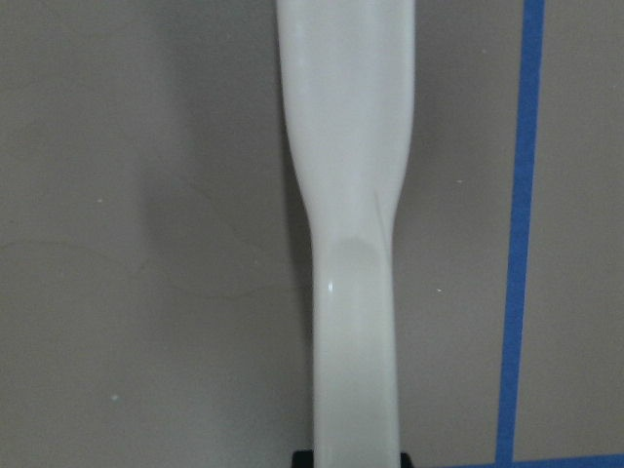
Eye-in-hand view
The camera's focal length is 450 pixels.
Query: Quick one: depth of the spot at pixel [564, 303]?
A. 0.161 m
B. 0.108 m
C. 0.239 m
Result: C
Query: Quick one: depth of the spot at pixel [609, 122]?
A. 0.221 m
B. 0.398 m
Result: A
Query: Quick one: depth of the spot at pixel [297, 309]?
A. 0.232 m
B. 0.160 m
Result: A
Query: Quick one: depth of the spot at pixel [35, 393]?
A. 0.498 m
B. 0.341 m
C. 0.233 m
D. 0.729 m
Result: C
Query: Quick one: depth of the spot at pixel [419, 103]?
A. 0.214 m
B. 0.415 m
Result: A
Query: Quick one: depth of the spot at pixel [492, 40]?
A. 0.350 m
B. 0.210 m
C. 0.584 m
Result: B
